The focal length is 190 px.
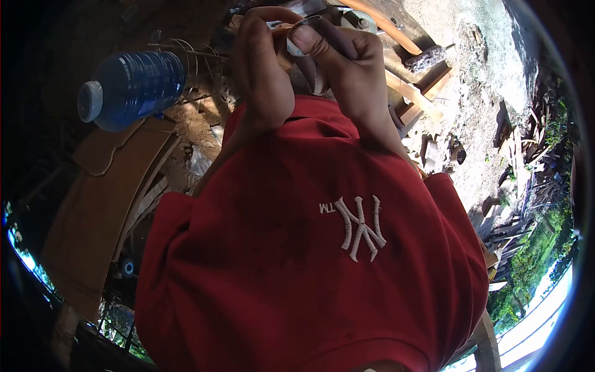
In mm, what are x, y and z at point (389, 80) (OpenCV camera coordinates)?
(314, -364, 499)

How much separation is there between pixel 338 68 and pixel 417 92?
24.85 inches

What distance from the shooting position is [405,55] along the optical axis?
0.470 metres

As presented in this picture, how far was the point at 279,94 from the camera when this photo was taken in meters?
0.132

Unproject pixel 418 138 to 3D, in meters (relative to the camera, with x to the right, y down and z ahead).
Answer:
(1.051, -0.444, 1.335)

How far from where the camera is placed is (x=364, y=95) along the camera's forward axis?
5.25 inches

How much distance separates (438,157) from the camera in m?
1.471

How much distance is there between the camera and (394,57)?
48.0 cm

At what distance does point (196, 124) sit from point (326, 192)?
1409 millimetres

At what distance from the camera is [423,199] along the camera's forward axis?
14.9 centimetres

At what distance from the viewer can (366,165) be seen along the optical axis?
0.167m

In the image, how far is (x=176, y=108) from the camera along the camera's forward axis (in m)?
1.150

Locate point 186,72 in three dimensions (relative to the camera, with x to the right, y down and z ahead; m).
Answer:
(-0.427, -0.463, 0.550)

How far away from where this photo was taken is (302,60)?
6.41 inches
